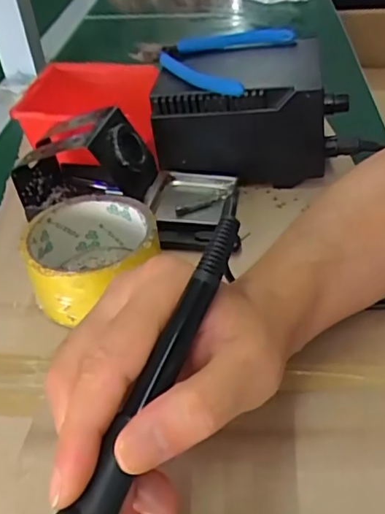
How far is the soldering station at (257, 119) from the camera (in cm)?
48.9
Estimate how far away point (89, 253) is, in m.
0.34
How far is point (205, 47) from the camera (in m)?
0.46
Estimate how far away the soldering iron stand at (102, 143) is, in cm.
43.8
